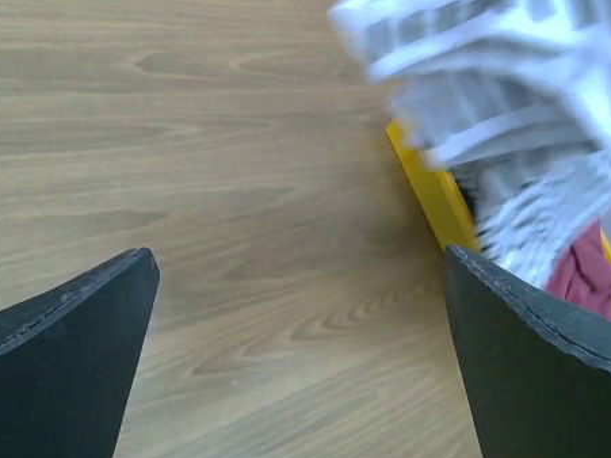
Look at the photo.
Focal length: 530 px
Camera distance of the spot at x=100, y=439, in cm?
11.8
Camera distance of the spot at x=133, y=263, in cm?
13.5
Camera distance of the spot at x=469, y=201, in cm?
54.9
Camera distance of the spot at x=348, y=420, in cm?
46.1
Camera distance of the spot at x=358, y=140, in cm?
59.7
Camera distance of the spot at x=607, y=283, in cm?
61.9
